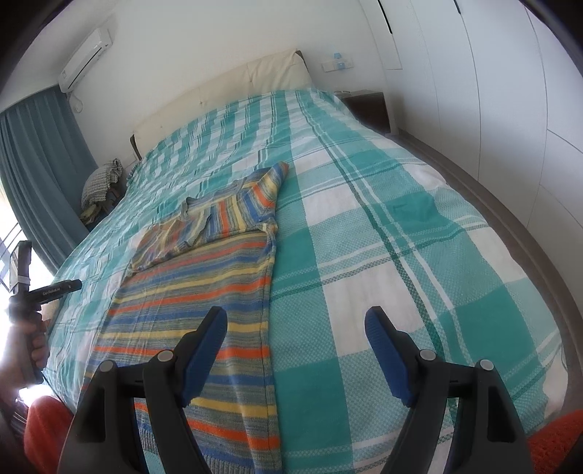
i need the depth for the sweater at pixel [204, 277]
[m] Estimated at 0.292 m.
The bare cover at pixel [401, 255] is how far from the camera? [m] About 0.205 m from the camera.
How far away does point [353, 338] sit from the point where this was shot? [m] Approximately 0.169 m.
